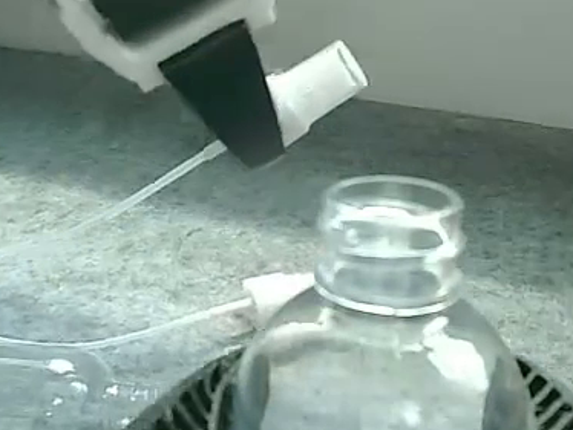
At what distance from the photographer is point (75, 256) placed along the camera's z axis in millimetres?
356

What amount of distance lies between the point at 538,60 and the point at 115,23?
334mm

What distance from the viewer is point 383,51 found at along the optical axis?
467 millimetres

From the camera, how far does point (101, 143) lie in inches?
17.98

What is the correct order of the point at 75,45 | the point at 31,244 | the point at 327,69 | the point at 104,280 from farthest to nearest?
the point at 75,45, the point at 31,244, the point at 104,280, the point at 327,69

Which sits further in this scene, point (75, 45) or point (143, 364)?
point (75, 45)

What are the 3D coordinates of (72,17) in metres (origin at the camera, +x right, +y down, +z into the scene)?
(-0.047, -0.044, 0.160)

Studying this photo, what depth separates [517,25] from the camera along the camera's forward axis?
1.379 ft

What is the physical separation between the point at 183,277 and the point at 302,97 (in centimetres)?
14.4

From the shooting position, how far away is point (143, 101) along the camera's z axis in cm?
50.3

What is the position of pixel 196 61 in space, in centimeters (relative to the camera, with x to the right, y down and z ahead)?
(-2.1, -3.6, 16.8)

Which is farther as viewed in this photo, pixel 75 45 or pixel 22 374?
pixel 75 45

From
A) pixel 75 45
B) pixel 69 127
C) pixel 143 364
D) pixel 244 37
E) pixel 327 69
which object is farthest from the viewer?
pixel 75 45

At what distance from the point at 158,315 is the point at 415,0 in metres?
0.262

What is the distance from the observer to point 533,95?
0.438 m

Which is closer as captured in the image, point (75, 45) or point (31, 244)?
point (31, 244)

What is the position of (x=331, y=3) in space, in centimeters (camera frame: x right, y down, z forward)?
(3.0, -14.1, 46.5)

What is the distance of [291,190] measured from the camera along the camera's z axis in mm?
396

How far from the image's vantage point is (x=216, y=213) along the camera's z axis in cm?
38.2

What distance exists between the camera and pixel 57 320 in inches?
12.46

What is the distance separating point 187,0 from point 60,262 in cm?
22.2

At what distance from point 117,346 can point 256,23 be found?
0.178 m
